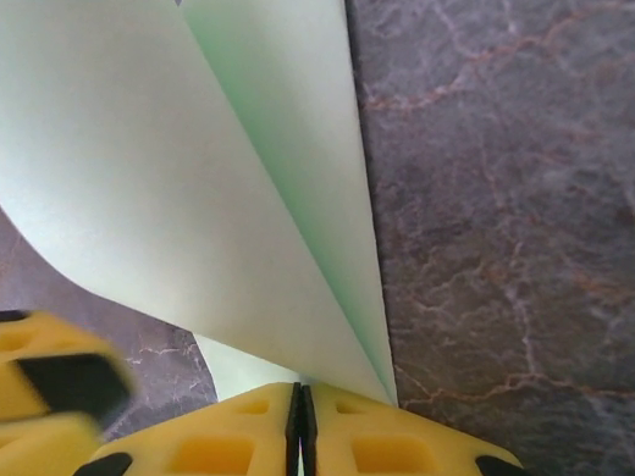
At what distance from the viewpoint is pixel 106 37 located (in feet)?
0.216

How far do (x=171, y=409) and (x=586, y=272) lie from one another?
4.73 inches

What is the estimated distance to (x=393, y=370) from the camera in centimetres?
7.8

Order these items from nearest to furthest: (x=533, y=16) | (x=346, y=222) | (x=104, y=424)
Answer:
(x=533, y=16)
(x=346, y=222)
(x=104, y=424)

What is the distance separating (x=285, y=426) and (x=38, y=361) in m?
0.068

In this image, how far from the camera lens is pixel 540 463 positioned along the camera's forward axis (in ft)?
0.218

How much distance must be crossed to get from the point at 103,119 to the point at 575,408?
0.241ft

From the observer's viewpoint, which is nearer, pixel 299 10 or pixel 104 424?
pixel 299 10

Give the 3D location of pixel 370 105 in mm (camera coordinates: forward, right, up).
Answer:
(65, 7, 18)

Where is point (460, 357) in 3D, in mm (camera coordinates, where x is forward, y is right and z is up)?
(69, 20, -17)

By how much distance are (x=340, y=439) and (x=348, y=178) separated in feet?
0.122

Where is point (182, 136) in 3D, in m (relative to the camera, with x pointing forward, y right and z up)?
(0.070, -0.020, 0.015)

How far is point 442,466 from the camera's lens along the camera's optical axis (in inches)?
2.45

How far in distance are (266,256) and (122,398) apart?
64 mm

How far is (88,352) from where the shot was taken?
10.8 cm

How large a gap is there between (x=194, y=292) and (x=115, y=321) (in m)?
0.083

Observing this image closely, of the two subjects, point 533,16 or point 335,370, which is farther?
point 335,370

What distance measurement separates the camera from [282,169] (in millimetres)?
75

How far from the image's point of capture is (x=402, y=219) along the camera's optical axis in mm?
68

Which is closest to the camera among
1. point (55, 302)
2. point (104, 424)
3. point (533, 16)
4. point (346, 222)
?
point (533, 16)

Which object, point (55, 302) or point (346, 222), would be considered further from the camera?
point (55, 302)

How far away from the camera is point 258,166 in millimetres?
76

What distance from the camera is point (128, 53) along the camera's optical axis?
2.65 inches
